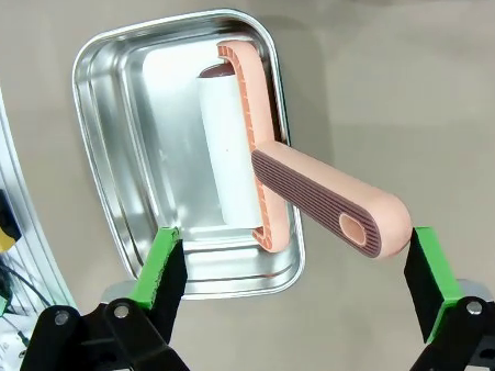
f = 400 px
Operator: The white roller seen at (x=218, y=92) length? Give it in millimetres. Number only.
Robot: 93
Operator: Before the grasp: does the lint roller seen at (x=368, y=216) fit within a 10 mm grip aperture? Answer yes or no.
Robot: no
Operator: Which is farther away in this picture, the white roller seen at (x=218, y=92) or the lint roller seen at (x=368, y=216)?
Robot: white roller
